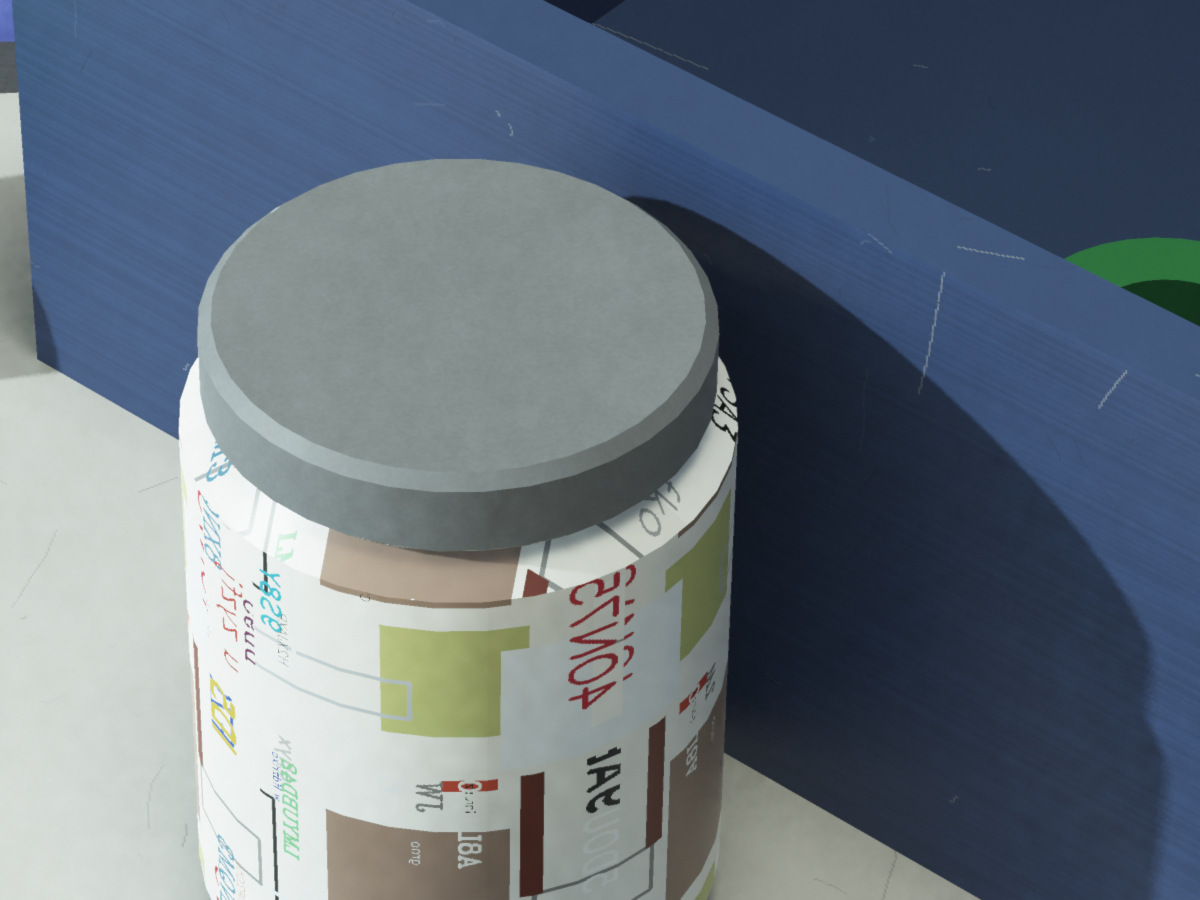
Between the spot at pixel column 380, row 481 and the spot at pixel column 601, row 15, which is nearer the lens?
The spot at pixel column 380, row 481 is nearer.
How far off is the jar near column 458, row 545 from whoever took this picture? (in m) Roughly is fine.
The depth is 0.74 m.
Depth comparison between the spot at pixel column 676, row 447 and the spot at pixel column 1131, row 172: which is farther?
It would be the spot at pixel column 1131, row 172.
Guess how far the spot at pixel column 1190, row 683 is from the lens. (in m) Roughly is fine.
It's about 0.77 m away.
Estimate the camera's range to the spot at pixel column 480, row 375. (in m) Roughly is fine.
The depth is 0.75 m.
